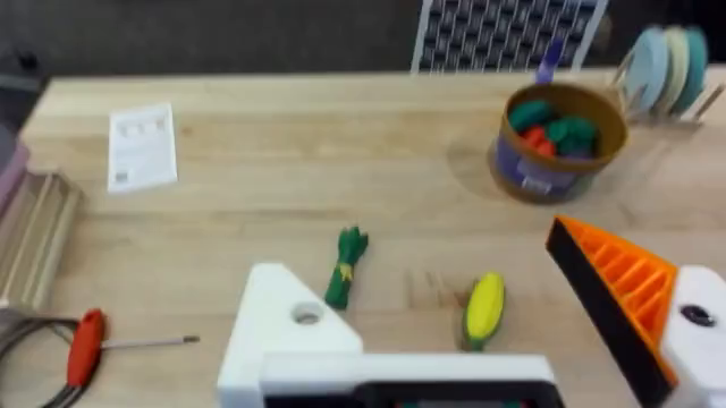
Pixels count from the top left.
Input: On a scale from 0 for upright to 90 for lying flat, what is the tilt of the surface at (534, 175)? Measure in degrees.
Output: 4
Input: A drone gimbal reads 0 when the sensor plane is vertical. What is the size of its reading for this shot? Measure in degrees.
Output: 55
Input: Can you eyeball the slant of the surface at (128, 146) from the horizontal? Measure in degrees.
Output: 2
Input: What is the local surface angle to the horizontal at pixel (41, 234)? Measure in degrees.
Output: 73
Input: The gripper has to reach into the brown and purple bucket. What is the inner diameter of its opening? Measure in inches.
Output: 5.4
